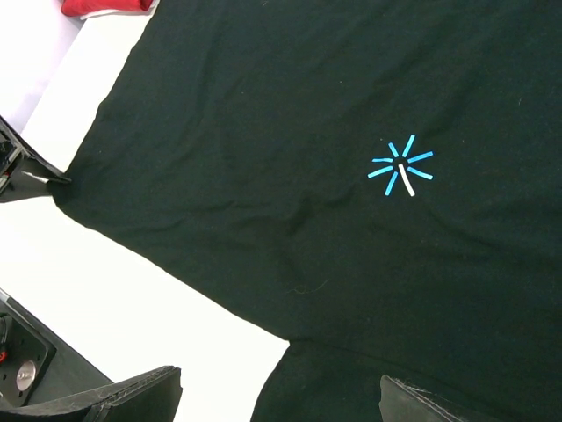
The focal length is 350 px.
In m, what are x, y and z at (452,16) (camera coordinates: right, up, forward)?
(0.146, 0.163, 0.288)

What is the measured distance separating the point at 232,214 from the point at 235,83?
5.85 inches

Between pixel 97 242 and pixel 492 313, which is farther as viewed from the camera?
pixel 97 242

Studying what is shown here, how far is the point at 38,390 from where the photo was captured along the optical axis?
0.36 meters

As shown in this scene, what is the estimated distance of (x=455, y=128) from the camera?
0.26 m

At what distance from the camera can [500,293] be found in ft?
0.71

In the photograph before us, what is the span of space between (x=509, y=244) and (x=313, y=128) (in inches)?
6.93

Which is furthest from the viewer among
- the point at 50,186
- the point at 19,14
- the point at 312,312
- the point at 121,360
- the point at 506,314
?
the point at 19,14

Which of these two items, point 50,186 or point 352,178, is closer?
point 352,178

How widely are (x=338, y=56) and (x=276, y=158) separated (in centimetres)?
11.4

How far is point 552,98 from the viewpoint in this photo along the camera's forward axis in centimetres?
23.6

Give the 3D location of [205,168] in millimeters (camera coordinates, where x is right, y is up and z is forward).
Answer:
(-75, 42, 350)

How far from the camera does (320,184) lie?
0.29 m

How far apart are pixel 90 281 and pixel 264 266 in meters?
0.21

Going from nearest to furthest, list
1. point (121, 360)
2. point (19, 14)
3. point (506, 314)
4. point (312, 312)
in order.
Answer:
point (506, 314)
point (312, 312)
point (121, 360)
point (19, 14)

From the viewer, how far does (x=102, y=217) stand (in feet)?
1.28

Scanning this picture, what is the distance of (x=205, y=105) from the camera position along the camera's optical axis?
378 millimetres

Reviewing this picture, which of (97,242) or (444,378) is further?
(97,242)

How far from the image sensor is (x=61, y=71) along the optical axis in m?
0.55

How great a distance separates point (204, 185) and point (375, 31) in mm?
217

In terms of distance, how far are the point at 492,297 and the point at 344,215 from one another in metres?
0.11

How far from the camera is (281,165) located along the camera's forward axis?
31.3 centimetres

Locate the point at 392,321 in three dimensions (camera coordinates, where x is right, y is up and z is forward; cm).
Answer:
(7.9, -7.7, 23.8)
